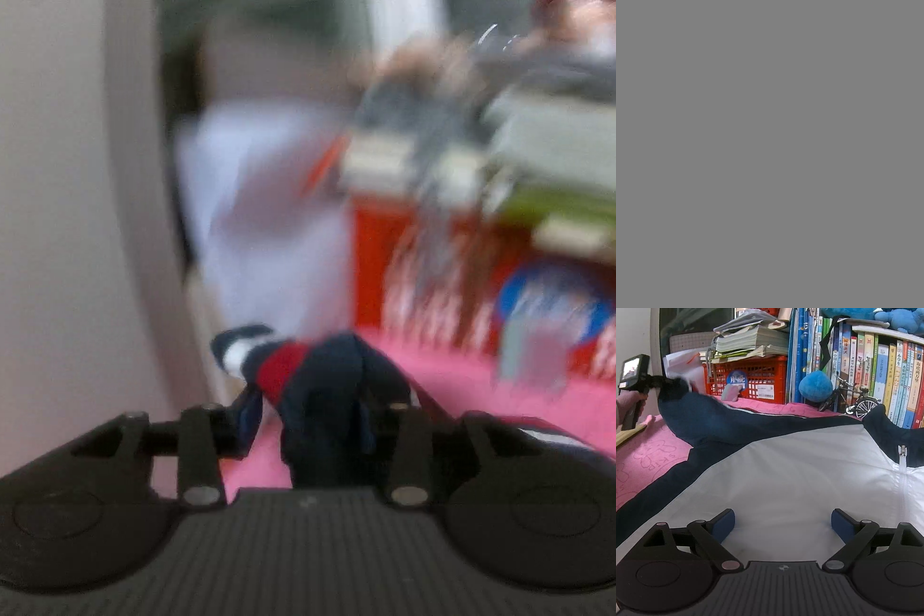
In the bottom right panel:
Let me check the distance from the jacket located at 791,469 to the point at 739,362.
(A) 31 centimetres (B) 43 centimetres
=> B
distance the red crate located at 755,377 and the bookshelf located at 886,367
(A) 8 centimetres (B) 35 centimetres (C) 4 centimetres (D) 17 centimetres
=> B
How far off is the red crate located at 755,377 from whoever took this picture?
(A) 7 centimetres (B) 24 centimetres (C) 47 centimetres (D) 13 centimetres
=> C
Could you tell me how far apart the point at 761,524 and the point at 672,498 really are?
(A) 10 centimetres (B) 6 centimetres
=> A
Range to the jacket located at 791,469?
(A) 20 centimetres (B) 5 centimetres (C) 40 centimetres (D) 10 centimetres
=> A
